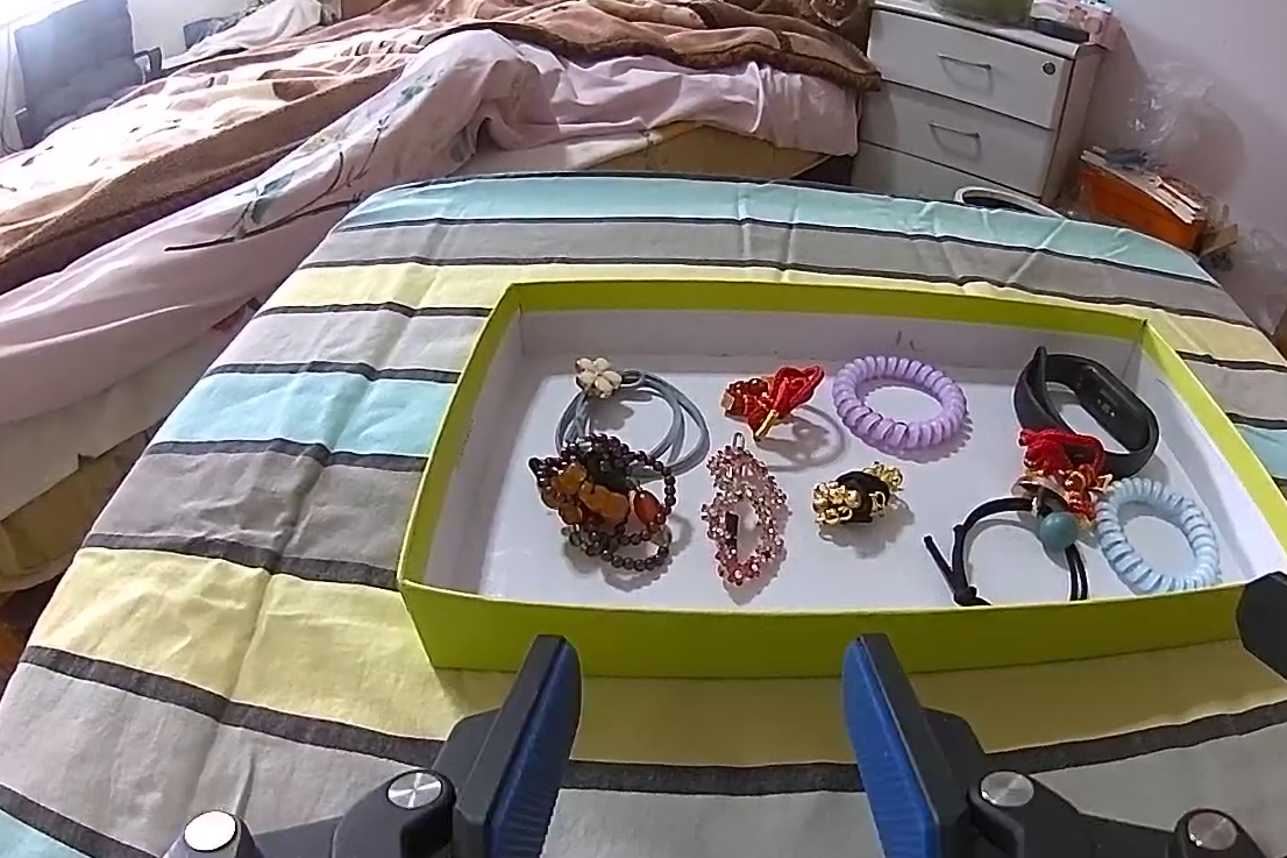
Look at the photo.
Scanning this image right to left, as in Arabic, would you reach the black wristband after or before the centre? before
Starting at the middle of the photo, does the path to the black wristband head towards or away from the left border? away from
